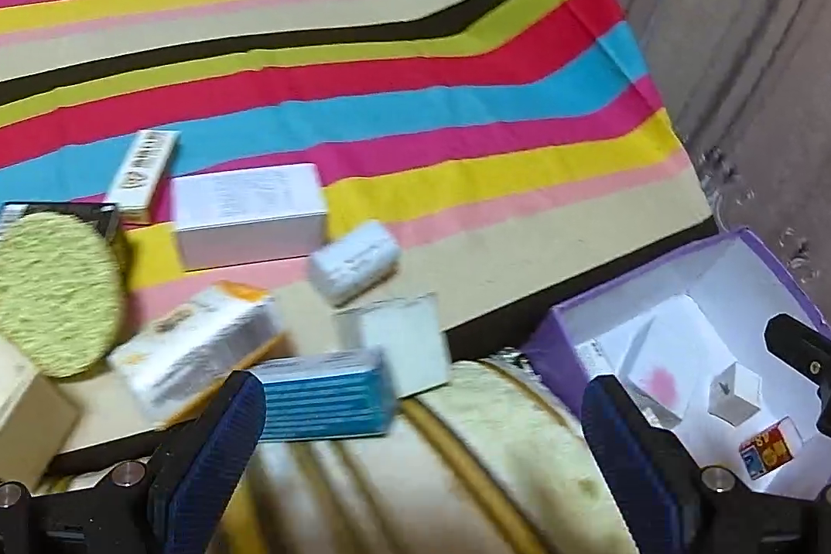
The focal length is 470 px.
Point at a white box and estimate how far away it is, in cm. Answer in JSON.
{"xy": [247, 211], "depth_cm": 23.3}
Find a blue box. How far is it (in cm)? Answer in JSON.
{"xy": [325, 394], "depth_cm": 16.8}
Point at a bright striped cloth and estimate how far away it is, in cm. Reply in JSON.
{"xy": [275, 23], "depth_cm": 46.8}
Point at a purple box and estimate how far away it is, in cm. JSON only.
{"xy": [761, 255], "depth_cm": 39.1}
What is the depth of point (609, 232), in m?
0.348
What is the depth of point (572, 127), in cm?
44.8
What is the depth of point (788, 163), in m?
0.774
